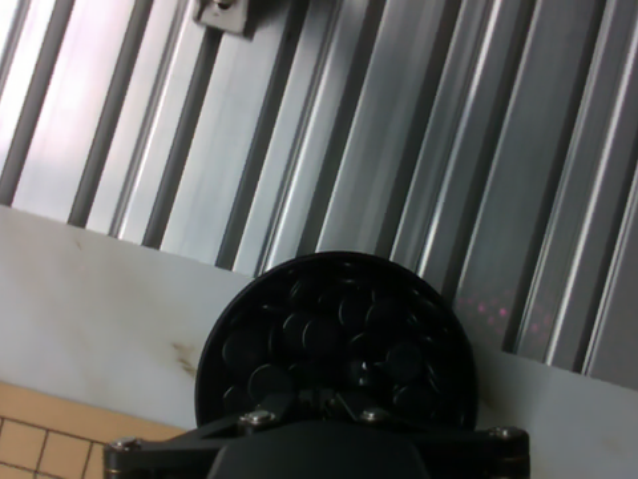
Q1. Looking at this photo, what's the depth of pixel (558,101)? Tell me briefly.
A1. 12.9 inches from the camera.

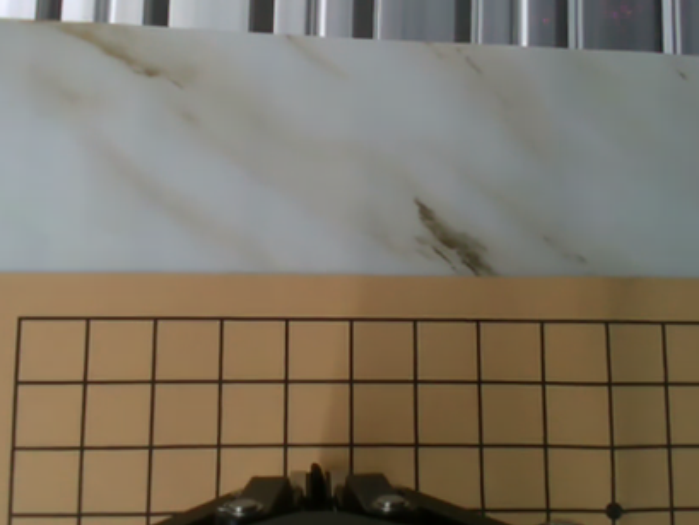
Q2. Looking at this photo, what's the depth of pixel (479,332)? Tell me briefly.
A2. 11.2 inches from the camera.

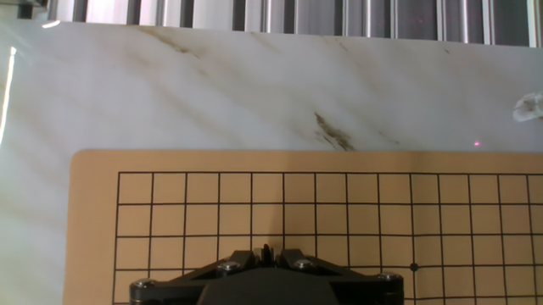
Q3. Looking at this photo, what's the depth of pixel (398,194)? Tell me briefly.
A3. 11.3 inches from the camera.

